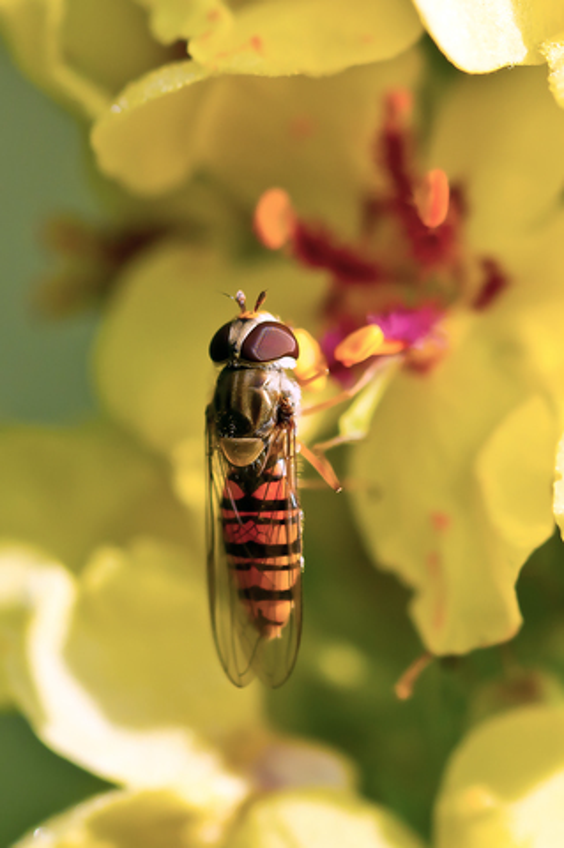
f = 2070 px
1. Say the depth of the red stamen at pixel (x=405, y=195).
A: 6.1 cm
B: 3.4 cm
A
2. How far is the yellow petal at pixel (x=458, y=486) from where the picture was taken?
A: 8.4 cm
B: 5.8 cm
B
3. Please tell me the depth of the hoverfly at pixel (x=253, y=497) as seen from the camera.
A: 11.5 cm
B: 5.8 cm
B
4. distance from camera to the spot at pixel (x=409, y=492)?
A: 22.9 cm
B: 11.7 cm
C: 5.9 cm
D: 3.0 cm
C
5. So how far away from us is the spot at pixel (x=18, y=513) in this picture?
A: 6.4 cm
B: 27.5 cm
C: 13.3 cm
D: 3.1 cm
A
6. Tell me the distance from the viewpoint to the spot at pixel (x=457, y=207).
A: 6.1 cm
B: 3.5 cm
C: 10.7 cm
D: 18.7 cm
A
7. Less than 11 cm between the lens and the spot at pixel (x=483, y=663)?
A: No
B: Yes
B
